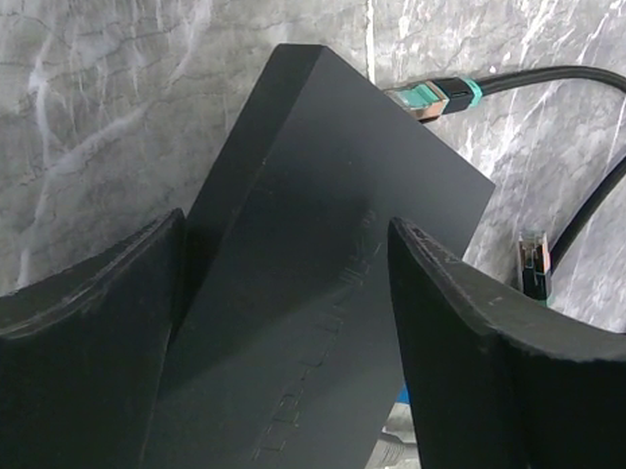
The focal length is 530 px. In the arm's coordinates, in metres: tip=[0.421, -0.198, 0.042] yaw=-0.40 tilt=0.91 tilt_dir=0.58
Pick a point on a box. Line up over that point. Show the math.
Box: pixel (282, 351)
Spot straight below the gripper: (284, 227)
Error right in the picture ≈ 0.001 m
Error up in the picture ≈ -0.040 m
Picture right, in the arm's axes = (cos(yaw), sin(yaw)) = (cos(-0.40), sin(-0.40)) = (0.921, -0.389)
Picture up, in the arm's axes = (-sin(yaw), cos(yaw)) = (0.389, 0.921)
Move = error right * picture right + error up * picture up = 0.001 * (0.921, -0.389) + (-0.040) * (0.389, 0.921) = (-0.015, -0.037) m
Goal = tip + move = (0.421, -0.198) + (-0.015, -0.037) = (0.406, -0.235) m
Distance to move = sqrt((-0.015)^2 + (-0.037)^2) = 0.040 m
Lined up before moving (within 0.02 m)? 0.040 >= 0.02, so no
